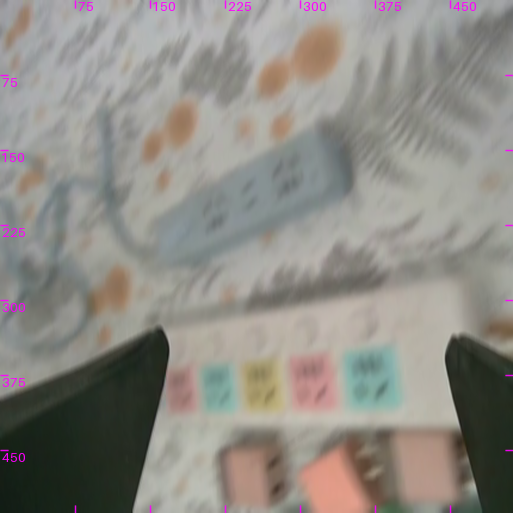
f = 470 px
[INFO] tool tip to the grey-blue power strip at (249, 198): 20.1 cm
